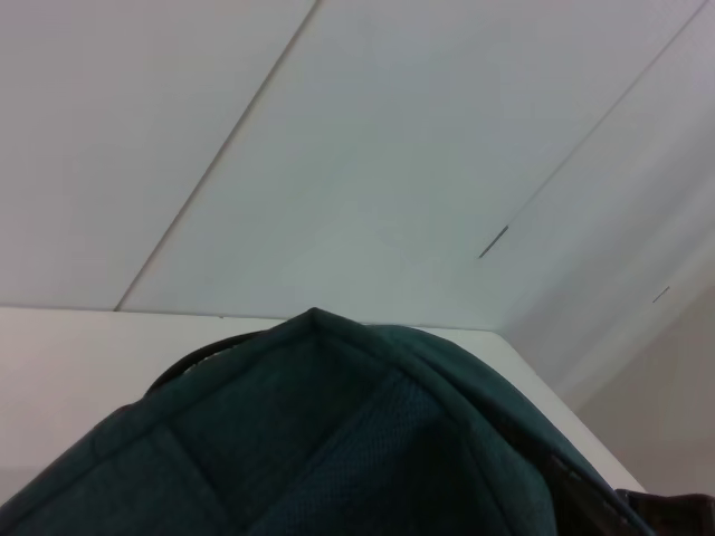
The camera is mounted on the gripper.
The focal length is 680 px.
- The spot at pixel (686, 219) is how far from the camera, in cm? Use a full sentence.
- The camera sees the spot at pixel (686, 219) at a depth of 102.6 cm.
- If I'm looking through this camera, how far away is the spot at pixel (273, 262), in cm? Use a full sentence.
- Seen from the camera, the spot at pixel (273, 262) lies at a depth of 49.3 cm.
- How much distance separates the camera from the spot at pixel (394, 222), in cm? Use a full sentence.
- The spot at pixel (394, 222) is at a depth of 55.0 cm.
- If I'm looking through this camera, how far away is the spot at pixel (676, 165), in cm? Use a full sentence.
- The spot at pixel (676, 165) is at a depth of 83.1 cm.
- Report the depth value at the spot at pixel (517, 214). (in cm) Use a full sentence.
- The spot at pixel (517, 214) has a depth from the camera of 67.3 cm.
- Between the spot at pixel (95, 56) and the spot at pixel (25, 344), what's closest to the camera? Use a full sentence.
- Weighing the spot at pixel (95, 56) against the spot at pixel (25, 344) for camera distance, the nearer is the spot at pixel (95, 56).
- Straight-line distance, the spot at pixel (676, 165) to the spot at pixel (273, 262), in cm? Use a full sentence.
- The 3D distance between the spot at pixel (676, 165) and the spot at pixel (273, 262) comes to 57.5 cm.
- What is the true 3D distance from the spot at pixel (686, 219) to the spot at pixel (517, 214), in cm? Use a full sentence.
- The spot at pixel (686, 219) and the spot at pixel (517, 214) are 48.8 cm apart.
